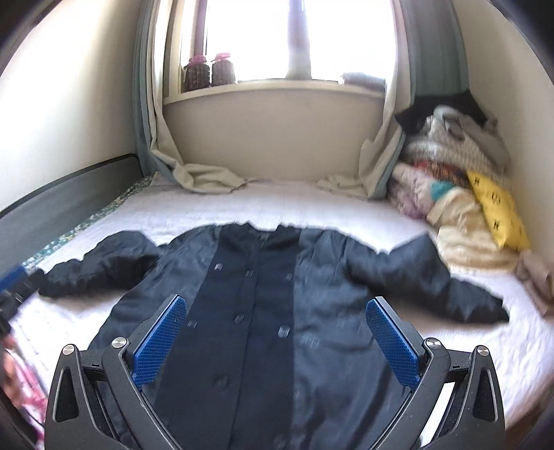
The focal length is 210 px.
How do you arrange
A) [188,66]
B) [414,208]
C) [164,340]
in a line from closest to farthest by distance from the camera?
[164,340] < [414,208] < [188,66]

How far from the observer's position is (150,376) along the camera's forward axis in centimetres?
6.6

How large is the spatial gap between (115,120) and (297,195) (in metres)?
1.083

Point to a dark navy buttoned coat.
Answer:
(263, 312)

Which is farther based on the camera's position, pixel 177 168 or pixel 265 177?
pixel 265 177

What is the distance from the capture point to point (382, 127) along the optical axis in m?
0.788

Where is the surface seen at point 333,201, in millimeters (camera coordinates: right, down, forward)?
(264, -157, 913)

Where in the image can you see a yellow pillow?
(495,211)

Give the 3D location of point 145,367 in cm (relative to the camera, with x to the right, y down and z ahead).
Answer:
(-5.3, 5.4, 6.4)

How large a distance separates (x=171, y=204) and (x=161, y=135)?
457 millimetres

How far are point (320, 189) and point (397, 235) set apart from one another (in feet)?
1.659

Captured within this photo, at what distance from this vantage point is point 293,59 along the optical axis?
2.570ft

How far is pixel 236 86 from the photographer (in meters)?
0.841

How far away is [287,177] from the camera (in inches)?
42.95

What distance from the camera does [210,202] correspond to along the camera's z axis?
771 millimetres

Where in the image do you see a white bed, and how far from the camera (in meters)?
[312,204], 0.854 meters

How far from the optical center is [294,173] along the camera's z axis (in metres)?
1.077

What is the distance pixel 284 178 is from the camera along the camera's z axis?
3.583ft

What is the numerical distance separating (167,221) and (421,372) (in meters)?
0.681
